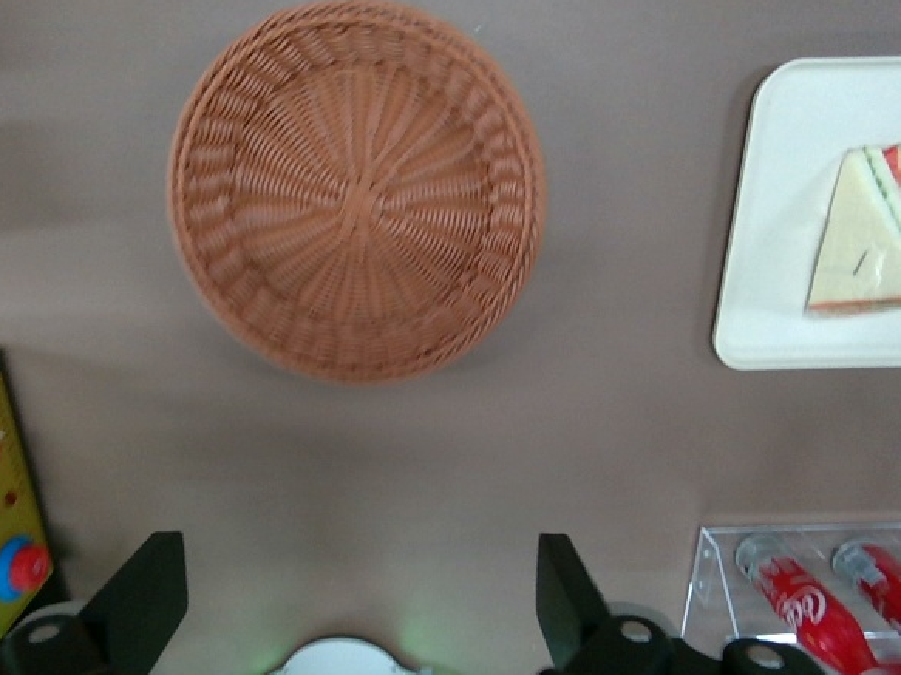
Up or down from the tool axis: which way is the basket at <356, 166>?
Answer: Move up.
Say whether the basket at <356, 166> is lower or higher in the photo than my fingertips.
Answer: The basket at <356, 166> is higher in the photo.
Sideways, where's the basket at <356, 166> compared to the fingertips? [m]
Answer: For the basket at <356, 166>: 0.031m left.
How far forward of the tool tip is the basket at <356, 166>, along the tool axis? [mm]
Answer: It's 361mm.
